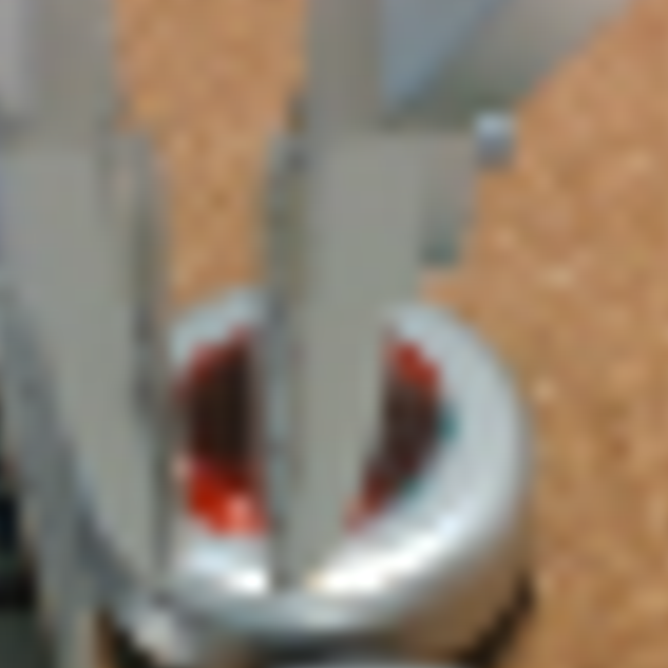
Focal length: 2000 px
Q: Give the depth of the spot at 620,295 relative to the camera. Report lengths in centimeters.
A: 35.5 centimeters
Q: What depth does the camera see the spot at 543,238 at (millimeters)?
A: 367 millimeters
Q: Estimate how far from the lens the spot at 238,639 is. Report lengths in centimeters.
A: 27.4 centimeters
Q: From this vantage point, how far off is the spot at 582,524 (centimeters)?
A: 32.0 centimeters
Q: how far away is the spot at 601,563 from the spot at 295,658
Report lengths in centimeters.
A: 6.3 centimeters
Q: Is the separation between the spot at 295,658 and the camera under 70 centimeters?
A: yes
